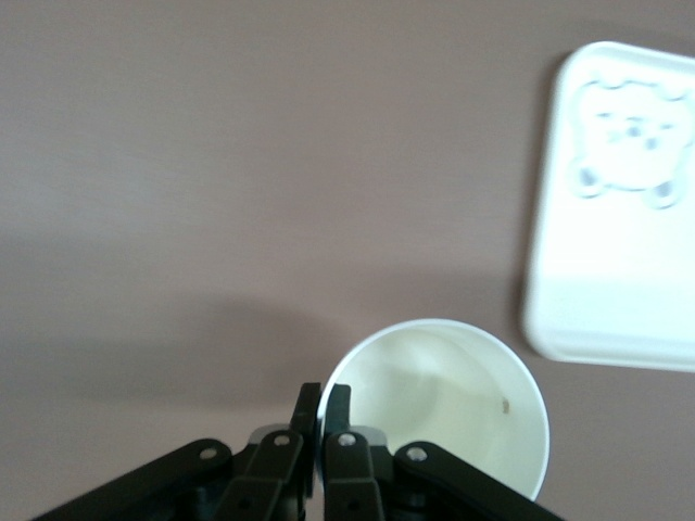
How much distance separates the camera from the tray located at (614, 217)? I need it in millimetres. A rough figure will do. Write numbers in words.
three hundred three millimetres
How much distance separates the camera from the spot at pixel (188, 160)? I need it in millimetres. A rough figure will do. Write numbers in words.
two hundred sixty-two millimetres
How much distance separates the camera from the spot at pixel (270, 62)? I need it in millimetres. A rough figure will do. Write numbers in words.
two hundred sixty-five millimetres
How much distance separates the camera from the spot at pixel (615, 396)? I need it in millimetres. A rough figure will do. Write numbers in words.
three hundred sixteen millimetres
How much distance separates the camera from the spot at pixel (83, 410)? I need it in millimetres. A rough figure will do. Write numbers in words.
two hundred sixty-three millimetres
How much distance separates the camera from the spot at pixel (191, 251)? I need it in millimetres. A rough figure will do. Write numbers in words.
two hundred sixty-six millimetres
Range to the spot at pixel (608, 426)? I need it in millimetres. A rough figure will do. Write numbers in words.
three hundred seventeen millimetres
